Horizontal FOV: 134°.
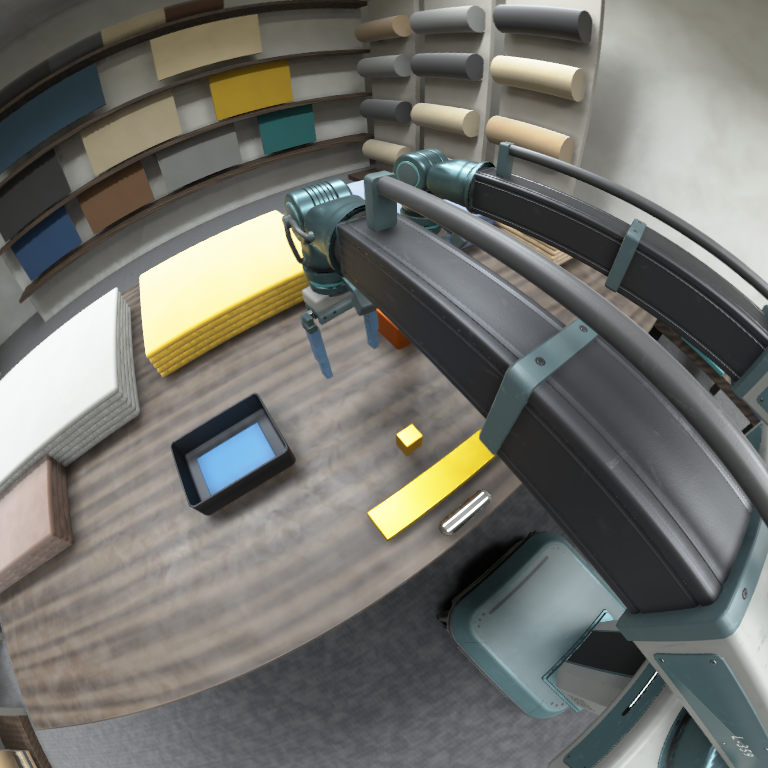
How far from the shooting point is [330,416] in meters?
0.542

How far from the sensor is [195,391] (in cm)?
58.3

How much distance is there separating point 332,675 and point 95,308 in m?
1.368

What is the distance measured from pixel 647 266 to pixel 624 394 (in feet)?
0.730

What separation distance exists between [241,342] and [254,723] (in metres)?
1.311

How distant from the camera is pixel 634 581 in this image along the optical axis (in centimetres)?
11.0

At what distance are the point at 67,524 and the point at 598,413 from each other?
2.641ft

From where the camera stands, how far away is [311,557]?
15.93 inches

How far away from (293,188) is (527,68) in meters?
2.825

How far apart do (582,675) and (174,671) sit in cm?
86.1

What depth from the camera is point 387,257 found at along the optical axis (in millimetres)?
209

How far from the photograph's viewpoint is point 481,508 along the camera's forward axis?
419mm

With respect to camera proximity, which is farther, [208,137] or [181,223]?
[181,223]

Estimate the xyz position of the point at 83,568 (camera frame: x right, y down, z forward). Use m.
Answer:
(-0.553, 0.339, 0.351)

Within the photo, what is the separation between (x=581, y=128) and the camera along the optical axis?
1.391 meters

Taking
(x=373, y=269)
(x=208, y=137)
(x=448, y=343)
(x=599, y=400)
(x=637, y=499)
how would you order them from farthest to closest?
(x=208, y=137)
(x=373, y=269)
(x=448, y=343)
(x=599, y=400)
(x=637, y=499)

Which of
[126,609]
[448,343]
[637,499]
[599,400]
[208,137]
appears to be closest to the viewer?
[637,499]

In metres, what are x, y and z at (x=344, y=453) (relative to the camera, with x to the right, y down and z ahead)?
(-0.062, 0.108, 0.501)

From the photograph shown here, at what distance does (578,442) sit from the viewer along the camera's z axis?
0.395 ft

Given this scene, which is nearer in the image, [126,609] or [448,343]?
[448,343]

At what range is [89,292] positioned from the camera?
236.4cm

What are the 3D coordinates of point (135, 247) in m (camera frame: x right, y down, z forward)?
(-2.615, -1.436, 2.546)

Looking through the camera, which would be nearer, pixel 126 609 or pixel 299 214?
pixel 299 214
